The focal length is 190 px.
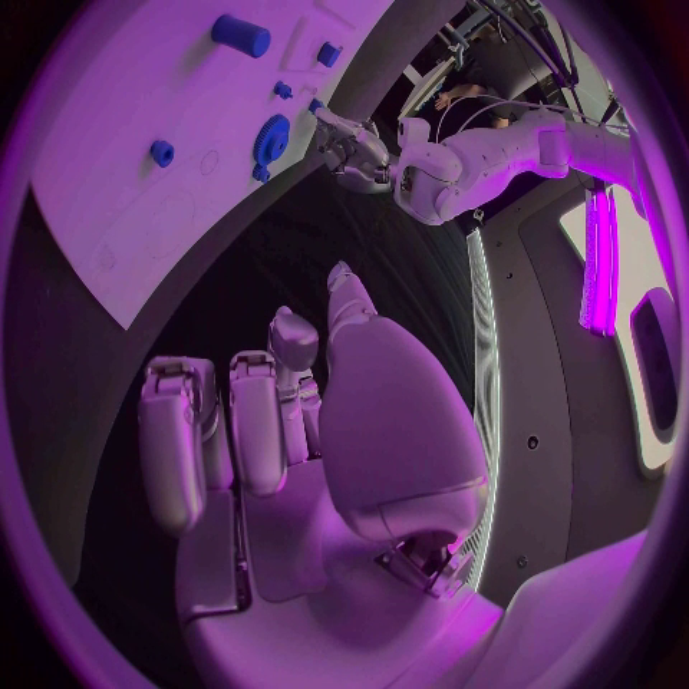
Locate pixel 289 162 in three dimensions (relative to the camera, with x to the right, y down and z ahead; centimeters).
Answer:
(-9.5, -27.4, 29.3)

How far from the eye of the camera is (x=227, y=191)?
7.52 inches

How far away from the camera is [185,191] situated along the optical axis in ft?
0.414

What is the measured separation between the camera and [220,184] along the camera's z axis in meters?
0.169

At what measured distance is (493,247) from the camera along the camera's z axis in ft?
6.243

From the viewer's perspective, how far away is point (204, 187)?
0.485 ft

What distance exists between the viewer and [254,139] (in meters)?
0.168

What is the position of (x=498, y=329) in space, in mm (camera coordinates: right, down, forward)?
(1449, -115, 1404)

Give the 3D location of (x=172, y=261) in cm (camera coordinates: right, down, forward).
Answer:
(-19.5, -7.8, 16.8)

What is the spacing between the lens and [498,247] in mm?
1810

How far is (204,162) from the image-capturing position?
0.411ft

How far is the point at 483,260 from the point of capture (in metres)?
1.955
